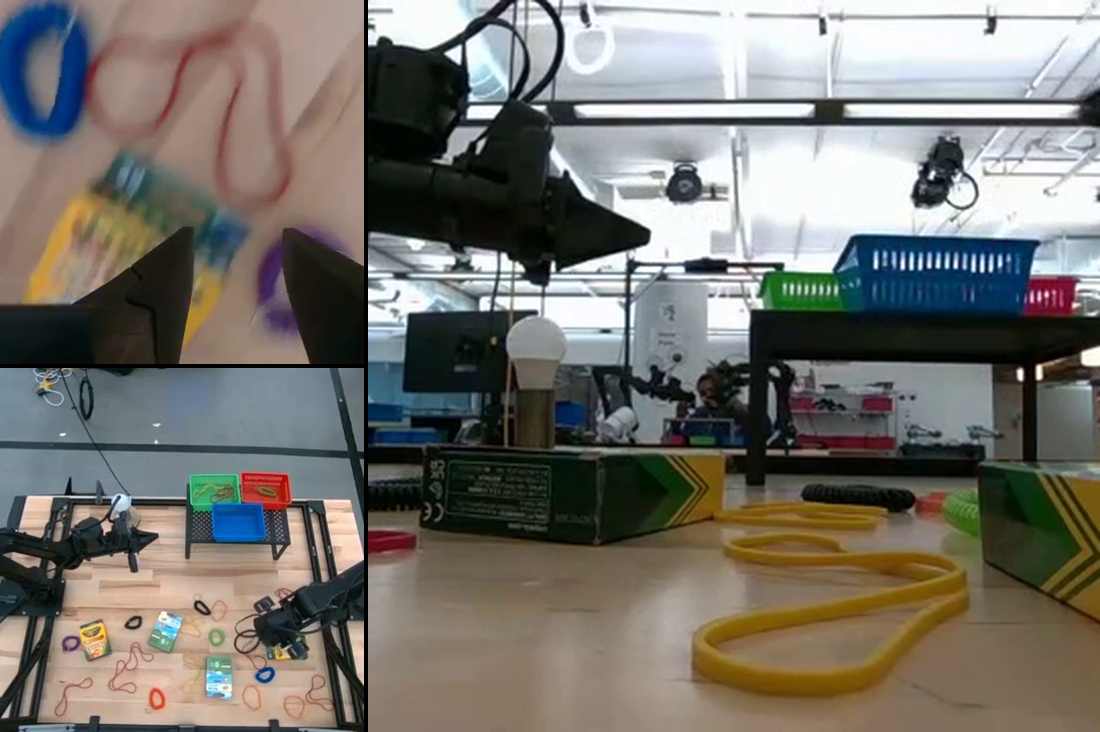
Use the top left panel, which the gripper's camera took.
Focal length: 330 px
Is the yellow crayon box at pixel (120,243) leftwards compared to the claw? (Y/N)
Y
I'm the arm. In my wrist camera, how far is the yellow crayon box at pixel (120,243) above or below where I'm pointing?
down 12 millimeters
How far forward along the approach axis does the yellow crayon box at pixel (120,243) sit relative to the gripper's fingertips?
17 millimeters
